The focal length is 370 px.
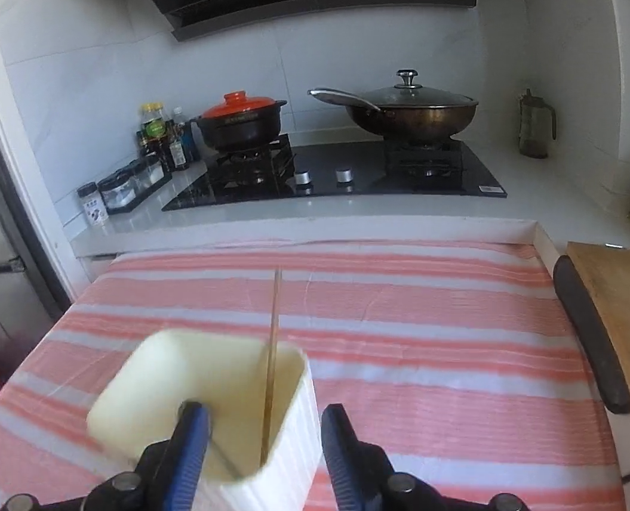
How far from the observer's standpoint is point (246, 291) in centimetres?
56.3

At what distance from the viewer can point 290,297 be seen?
53.6 centimetres

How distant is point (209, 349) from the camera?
11.89 inches

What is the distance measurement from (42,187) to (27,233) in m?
0.121

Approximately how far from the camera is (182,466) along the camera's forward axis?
7.5 cm

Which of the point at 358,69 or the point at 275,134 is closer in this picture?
the point at 275,134

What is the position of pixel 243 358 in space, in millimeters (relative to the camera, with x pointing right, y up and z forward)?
(-59, -86, 293)

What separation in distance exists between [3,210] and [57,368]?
1.695 feet

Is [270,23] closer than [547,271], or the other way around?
[547,271]

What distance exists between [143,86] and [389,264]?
1.044 metres

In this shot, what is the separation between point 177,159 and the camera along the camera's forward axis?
1104 millimetres

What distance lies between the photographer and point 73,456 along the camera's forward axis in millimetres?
312

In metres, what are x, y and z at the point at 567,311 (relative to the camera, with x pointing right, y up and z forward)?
(0.353, -0.059, 0.416)

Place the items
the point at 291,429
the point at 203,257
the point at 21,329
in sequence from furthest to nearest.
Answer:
the point at 21,329 > the point at 203,257 > the point at 291,429

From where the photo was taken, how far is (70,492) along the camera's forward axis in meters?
0.270

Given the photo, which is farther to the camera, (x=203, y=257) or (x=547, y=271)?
(x=203, y=257)

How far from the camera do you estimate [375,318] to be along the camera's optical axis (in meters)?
0.474

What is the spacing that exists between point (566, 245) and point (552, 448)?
13.05 inches

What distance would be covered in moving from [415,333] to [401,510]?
0.393m

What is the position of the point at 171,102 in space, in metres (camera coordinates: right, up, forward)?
(-0.471, 0.551, 1.126)

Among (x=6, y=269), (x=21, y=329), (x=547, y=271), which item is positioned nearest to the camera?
(x=547, y=271)

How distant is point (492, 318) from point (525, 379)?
108mm

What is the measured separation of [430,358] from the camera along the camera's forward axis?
15.73 inches
